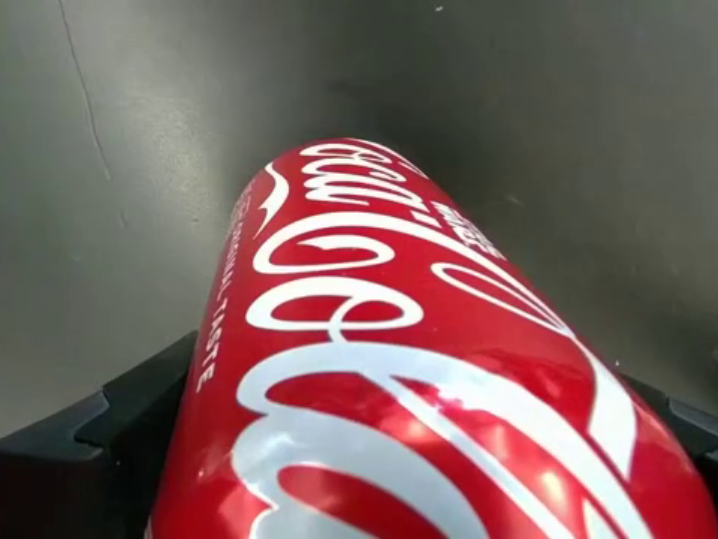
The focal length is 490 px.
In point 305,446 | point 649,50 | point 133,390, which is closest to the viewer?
point 305,446

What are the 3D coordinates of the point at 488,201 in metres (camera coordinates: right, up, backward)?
(0.041, 0.022, -0.160)

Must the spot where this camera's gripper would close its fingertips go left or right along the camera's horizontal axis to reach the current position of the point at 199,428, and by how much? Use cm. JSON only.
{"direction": "left", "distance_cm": 2.1}

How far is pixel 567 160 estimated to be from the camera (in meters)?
0.157

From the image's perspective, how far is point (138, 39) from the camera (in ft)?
0.459

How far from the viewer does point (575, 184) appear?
15.9 cm

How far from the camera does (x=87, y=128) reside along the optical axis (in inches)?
5.79

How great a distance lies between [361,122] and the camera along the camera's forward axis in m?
0.150

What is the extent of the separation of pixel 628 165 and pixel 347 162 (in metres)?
0.100

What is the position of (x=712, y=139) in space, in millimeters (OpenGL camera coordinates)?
(108, 40, -156)

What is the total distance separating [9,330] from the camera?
16.7cm

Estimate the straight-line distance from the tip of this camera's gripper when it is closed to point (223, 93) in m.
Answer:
0.093

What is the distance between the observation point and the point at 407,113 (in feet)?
0.492

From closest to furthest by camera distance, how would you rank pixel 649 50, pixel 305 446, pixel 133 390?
1. pixel 305 446
2. pixel 133 390
3. pixel 649 50

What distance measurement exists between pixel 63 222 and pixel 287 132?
82mm

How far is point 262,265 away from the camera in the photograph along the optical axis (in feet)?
0.250

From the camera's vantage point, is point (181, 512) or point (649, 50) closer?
point (181, 512)

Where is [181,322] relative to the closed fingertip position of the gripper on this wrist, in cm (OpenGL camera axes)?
(-6.6, 0.1, -5.9)

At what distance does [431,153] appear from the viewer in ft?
0.505

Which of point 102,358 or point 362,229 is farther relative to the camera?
point 102,358

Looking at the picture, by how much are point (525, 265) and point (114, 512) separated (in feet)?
0.467

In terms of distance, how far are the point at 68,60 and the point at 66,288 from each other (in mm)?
75

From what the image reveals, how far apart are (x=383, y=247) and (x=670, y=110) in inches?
5.05

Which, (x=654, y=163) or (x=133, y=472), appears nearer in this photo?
(x=133, y=472)

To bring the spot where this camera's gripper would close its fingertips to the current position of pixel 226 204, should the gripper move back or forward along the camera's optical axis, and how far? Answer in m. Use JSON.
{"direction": "forward", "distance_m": 0.047}

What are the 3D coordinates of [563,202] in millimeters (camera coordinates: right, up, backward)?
(65, 21, -161)

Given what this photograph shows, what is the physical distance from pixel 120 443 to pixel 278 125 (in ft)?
0.367
